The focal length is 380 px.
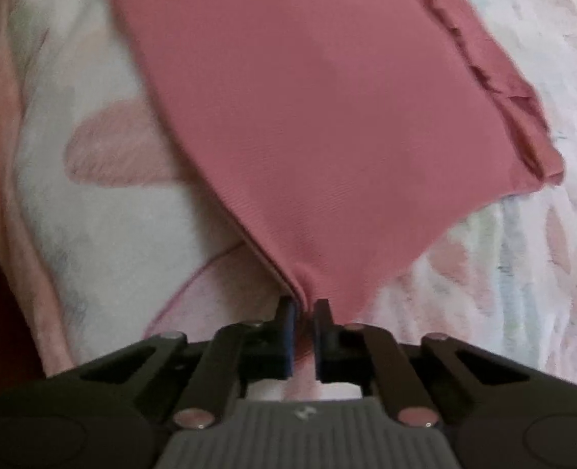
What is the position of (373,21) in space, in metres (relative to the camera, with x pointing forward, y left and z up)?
(0.290, -0.072, 0.184)

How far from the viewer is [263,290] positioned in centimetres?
16.8

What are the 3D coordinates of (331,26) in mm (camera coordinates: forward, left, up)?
(254, -30, 154)

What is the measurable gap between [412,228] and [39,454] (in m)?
0.24

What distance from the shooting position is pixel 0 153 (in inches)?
5.81

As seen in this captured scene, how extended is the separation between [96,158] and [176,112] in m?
0.04

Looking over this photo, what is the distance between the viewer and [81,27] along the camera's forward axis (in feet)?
0.54

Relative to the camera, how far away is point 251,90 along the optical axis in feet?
0.63

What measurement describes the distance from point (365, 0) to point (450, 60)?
0.385ft

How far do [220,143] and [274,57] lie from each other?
0.266 ft

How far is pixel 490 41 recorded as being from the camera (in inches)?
17.49

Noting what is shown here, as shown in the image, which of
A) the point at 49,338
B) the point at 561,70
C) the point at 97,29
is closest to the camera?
the point at 49,338

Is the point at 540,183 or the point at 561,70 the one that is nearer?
the point at 540,183

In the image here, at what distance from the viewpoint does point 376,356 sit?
0.08 m

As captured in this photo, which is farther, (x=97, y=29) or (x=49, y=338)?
(x=97, y=29)

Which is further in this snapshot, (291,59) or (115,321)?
(291,59)

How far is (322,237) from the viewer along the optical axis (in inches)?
7.32

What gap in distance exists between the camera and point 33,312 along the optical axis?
0.460 ft

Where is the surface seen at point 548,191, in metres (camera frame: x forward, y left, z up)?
(0.413, -0.336, 0.053)

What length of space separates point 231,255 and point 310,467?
0.13m

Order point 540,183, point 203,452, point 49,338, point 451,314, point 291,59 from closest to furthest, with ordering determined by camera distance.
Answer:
point 203,452 < point 49,338 < point 291,59 < point 451,314 < point 540,183

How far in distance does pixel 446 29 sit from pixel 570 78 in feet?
1.96

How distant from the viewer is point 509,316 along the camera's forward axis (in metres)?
0.30
